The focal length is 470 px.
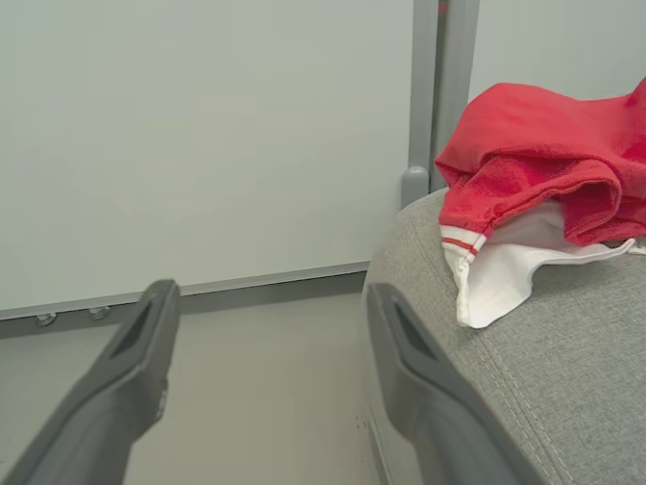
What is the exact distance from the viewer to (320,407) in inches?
27.01

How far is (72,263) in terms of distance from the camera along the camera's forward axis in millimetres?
761

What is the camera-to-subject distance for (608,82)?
0.75m

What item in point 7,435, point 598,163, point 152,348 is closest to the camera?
point 152,348

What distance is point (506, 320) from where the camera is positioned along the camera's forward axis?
30.9cm

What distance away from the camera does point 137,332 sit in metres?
0.09

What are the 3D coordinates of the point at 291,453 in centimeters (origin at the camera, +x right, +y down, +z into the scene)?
(-4.1, 29.0, 61.9)

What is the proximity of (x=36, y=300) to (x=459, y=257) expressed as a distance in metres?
0.77

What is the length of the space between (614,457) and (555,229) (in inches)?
5.82

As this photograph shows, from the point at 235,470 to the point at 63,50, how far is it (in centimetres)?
61.0

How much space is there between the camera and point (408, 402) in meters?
0.08

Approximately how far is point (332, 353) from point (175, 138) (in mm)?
423

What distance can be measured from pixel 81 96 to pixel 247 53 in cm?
24.0

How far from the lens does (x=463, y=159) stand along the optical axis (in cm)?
38.1

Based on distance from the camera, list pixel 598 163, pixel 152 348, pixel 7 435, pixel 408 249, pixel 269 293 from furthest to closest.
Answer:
1. pixel 269 293
2. pixel 7 435
3. pixel 408 249
4. pixel 598 163
5. pixel 152 348

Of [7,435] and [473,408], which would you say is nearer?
[473,408]

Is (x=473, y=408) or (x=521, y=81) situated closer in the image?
(x=473, y=408)

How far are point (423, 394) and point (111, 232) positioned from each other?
0.76 metres

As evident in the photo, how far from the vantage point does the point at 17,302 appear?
0.78 m

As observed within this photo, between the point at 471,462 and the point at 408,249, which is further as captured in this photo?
the point at 408,249

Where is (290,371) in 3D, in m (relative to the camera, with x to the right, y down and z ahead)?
(-0.051, 0.210, 0.750)

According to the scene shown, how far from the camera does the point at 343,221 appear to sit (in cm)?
79.9

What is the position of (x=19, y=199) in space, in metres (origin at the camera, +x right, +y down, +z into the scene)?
(-0.479, -0.072, 0.692)
